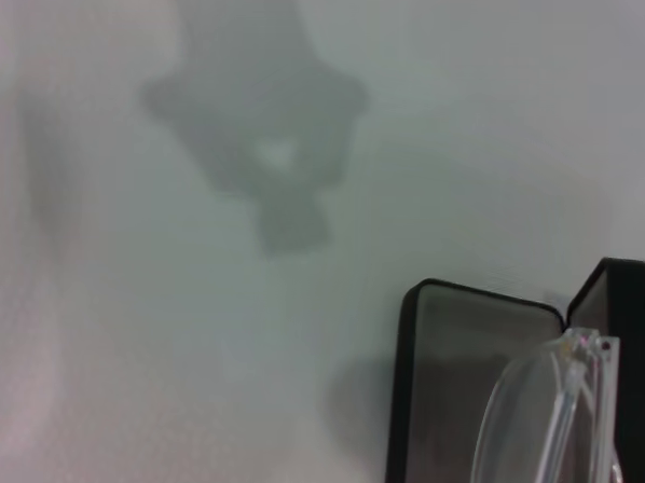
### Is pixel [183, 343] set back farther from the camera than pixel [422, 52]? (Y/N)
N

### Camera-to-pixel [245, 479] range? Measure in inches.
It's 8.4 inches away.

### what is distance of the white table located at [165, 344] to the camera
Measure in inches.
It's about 8.6 inches away.

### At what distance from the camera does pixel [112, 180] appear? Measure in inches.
It's about 9.1 inches away.

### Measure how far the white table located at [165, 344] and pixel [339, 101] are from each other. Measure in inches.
Straight line: 4.9 inches.

